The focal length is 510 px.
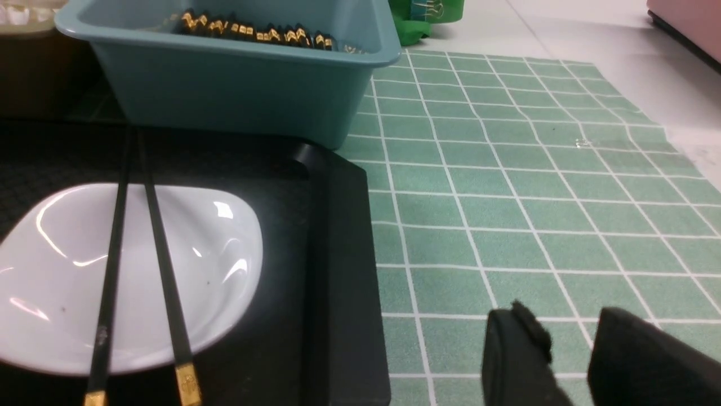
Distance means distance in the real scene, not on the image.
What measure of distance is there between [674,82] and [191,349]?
2.099 ft

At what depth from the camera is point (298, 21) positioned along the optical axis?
59.3 centimetres

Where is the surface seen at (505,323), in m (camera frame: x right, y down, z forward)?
(0.027, 0.022, 0.102)

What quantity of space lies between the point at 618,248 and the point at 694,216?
0.09 m

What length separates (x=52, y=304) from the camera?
0.853 feet

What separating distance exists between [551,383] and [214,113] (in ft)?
1.15

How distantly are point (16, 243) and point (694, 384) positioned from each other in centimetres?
29.7

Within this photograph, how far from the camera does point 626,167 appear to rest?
44.7 centimetres

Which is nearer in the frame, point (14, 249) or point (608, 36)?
point (14, 249)

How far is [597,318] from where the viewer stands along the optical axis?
10.1 centimetres

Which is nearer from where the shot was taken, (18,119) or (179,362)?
(179,362)

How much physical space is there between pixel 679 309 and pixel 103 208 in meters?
0.35

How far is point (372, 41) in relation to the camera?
411 mm

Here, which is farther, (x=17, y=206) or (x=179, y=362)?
(x=17, y=206)

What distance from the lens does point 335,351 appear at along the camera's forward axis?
0.764ft

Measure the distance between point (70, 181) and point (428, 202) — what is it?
0.25 meters

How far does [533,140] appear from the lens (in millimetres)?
469

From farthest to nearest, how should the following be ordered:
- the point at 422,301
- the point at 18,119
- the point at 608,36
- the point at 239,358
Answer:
the point at 608,36, the point at 18,119, the point at 422,301, the point at 239,358

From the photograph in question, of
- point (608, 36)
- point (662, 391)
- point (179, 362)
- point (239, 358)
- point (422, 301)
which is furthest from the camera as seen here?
point (608, 36)

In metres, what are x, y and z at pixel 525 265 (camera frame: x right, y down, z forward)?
(0.101, 0.035, 0.334)

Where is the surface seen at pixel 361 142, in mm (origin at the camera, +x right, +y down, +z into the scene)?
(-8, -59, 434)

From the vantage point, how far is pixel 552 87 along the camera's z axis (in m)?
0.57

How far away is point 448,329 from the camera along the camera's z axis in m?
0.28
